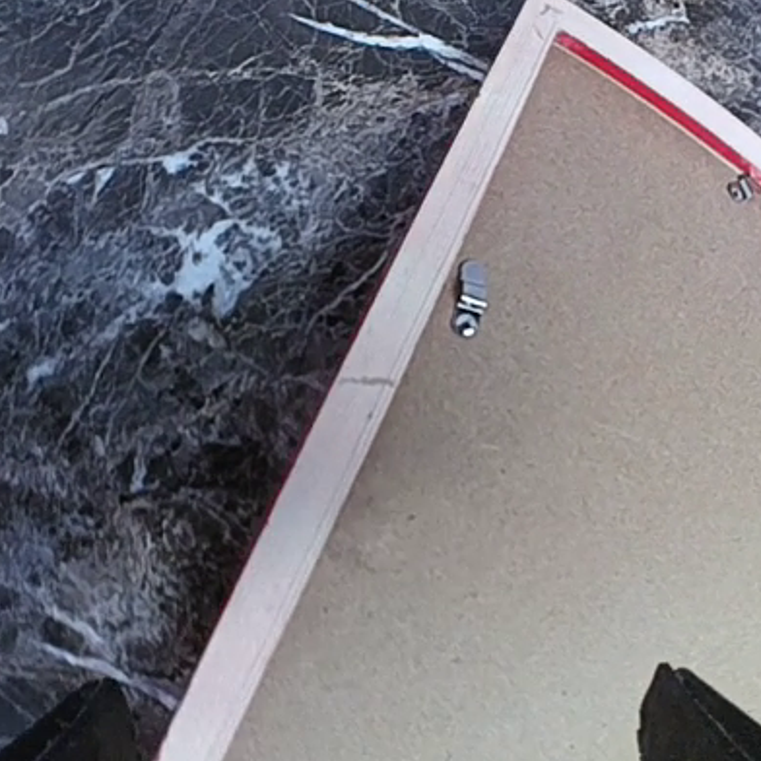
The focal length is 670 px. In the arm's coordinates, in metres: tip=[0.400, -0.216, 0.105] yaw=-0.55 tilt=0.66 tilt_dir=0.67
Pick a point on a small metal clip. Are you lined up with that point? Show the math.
Small metal clip: at (474, 288)
Where the gripper would land if it went straight down: (308, 622)
Gap right in the picture ≈ 0.050 m
Gap up in the picture ≈ 0.096 m
Picture right, in the arm's axes = (cos(yaw), sin(yaw)) = (cos(-0.55), sin(-0.55)) = (0.853, -0.523)
Picture up, in the arm's axes = (-sin(yaw), cos(yaw)) = (0.523, 0.853)
Move = gap right * picture right + gap up * picture up = 0.050 * (0.853, -0.523) + 0.096 * (0.523, 0.853) = (0.093, 0.056) m
Target = tip + move = (0.400, -0.216) + (0.093, 0.056) = (0.493, -0.160) m
Distance to move = sqrt(0.093^2 + 0.056^2) = 0.109 m
Lined up (within 0.02 m)? 0.109 >= 0.02, so no
